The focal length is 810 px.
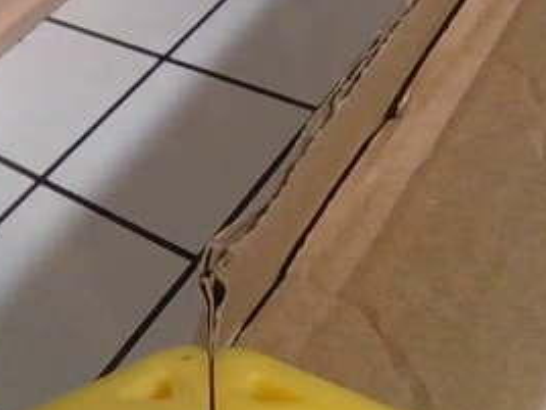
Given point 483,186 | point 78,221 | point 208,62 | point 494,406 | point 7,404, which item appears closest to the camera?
point 494,406

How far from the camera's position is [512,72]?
0.165m

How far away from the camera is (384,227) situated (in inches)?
5.69

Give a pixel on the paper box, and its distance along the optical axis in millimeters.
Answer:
[524,135], 155 millimeters

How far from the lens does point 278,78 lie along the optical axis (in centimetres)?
41.4

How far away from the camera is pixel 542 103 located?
0.159 metres

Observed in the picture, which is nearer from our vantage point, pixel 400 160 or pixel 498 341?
pixel 498 341

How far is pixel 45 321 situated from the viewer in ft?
1.110

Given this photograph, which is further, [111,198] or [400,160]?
[111,198]

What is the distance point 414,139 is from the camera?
155mm

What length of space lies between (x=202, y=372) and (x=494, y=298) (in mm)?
65

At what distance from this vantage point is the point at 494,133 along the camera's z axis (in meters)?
0.155

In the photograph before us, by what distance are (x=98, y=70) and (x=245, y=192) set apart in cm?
13.1

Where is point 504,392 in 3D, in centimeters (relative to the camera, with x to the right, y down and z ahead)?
(3.3, 2.7, 12.6)

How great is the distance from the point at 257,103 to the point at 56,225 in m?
0.116

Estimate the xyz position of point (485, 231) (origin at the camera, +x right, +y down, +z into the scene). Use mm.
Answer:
(36, 4, 143)

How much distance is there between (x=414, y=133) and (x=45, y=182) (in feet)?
0.892

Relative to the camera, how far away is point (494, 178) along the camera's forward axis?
149 millimetres
